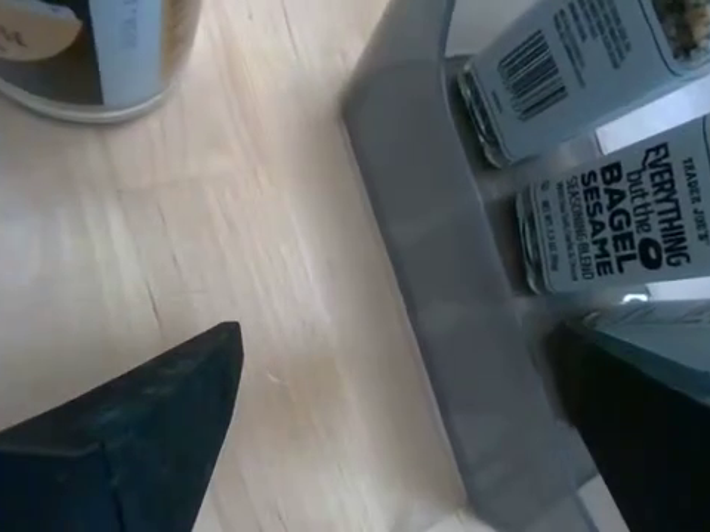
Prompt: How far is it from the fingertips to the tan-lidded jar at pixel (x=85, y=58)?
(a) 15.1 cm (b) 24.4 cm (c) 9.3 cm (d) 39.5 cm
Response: c

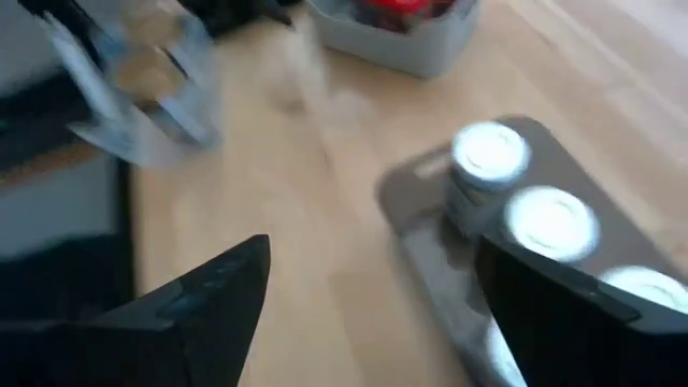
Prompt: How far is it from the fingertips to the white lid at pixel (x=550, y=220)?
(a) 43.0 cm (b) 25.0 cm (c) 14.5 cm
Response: c

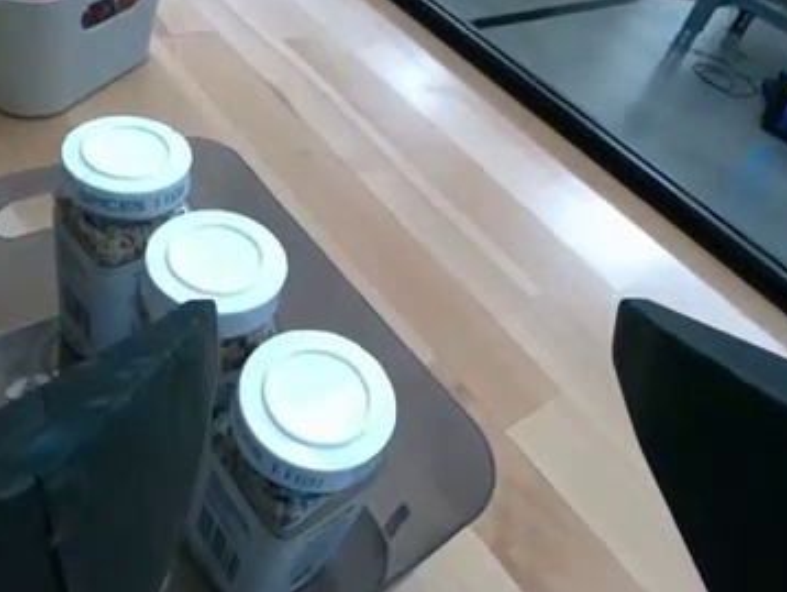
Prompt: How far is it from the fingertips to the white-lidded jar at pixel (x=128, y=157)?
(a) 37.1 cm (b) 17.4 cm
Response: b

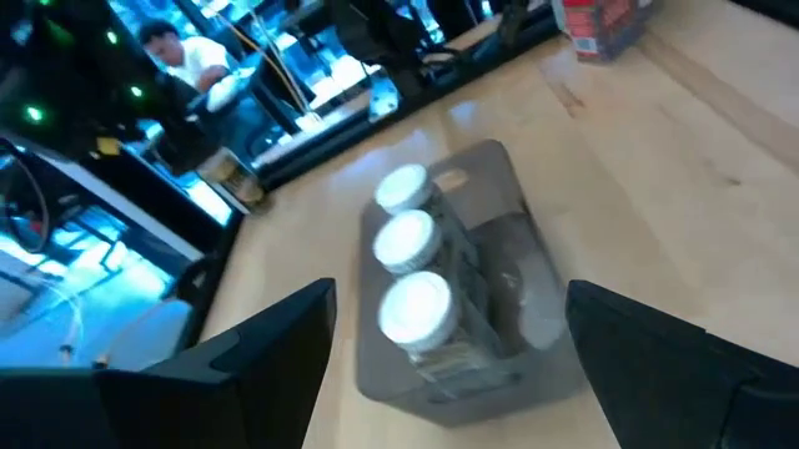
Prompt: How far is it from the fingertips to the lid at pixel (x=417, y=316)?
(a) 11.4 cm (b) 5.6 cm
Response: a

